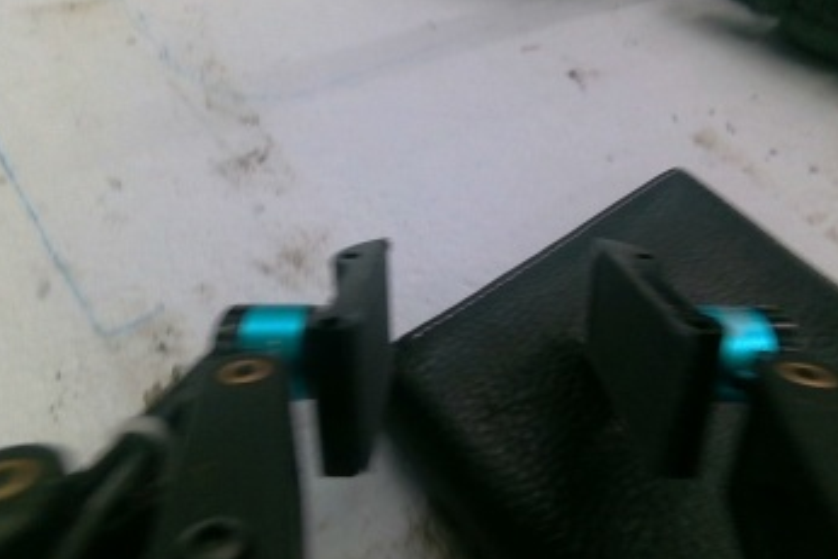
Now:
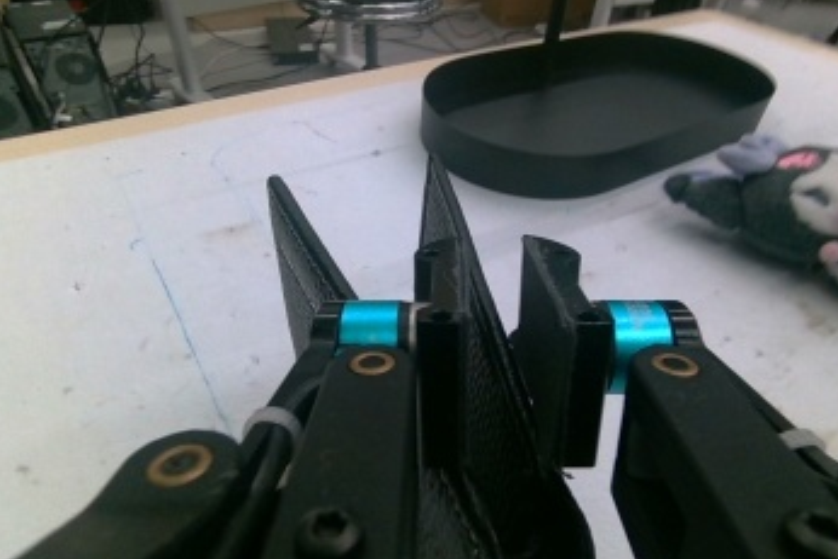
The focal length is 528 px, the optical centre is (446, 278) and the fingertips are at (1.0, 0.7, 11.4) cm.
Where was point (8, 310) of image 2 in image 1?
out of view
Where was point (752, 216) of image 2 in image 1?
out of view
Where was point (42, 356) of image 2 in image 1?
out of view
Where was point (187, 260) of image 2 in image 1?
out of view
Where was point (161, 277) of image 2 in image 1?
out of view
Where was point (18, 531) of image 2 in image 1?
out of view
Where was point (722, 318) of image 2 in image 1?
[765, 127]
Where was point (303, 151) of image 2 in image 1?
out of view
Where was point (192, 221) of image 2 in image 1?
out of view
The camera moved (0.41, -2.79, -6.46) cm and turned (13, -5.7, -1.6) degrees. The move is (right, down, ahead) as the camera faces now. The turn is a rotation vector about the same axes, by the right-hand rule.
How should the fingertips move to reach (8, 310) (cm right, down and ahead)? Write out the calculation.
Match in image 1: out of view, so can't triangulate
Estimated depth ≈ 22.5 cm
Right of the camera ≈ -18.9 cm
Down from the camera ≈ 1.4 cm
Offset = (right, down, depth) − fingertips = (-18.9, 1.4, 22.5) − (1.0, 0.7, 11.4) = (-19.9, 0.7, 11.1) cm
Would the fingertips close on that exact spot? no
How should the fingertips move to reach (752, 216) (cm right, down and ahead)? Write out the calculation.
Match in image 1: out of view, so can't triangulate
Estimated depth ≈ 27.0 cm
Right of the camera ≈ 15.8 cm
Down from the camera ≈ -3.2 cm
Offset = (right, down, depth) − fingertips = (15.8, -3.2, 27.0) − (1.0, 0.7, 11.4) = (14.8, -3.9, 15.6) cm
Would the fingertips close on that exact spot? no
